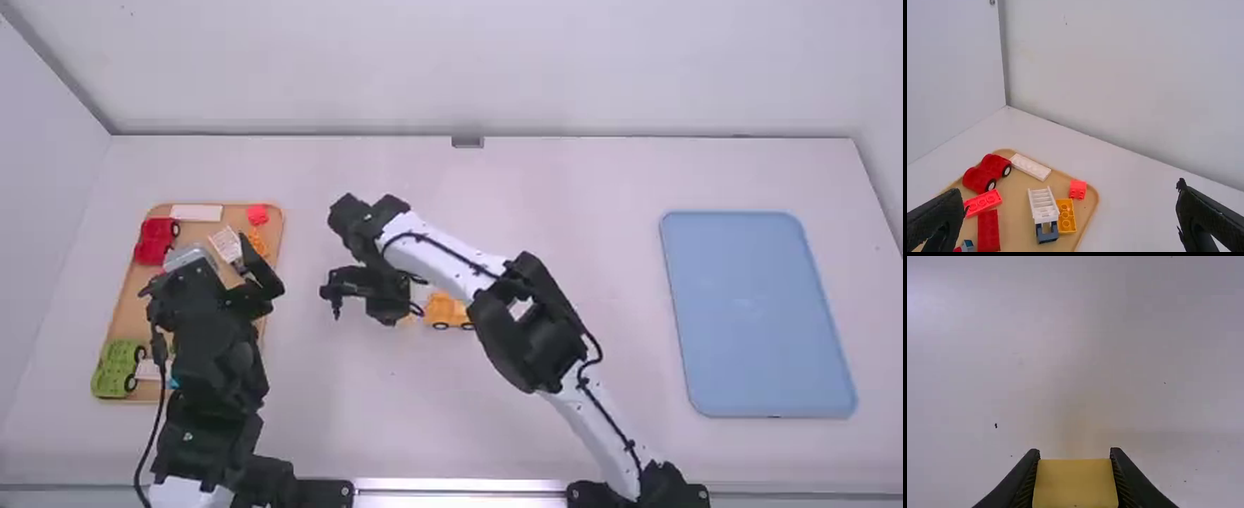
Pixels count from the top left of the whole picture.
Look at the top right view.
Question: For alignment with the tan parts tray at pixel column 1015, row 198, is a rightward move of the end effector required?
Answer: No

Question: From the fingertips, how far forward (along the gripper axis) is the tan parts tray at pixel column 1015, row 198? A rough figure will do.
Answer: Looks like 0.24 m.

